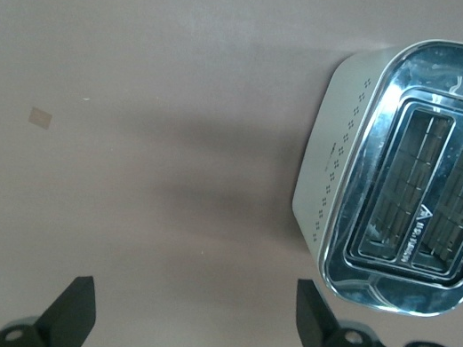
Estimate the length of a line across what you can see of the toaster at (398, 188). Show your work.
Physical size ~ 24.4 cm
Opposite edges: (398, 48), (398, 311)
Size in pixels = 311 - 48 = 263 px
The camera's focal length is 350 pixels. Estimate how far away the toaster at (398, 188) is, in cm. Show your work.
Depth = focal length * physical size / size in pixels = 350 * 24.4 / 263 = 32.5 cm
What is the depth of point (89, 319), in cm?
14.4
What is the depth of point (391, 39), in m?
0.438
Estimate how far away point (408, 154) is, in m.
0.329
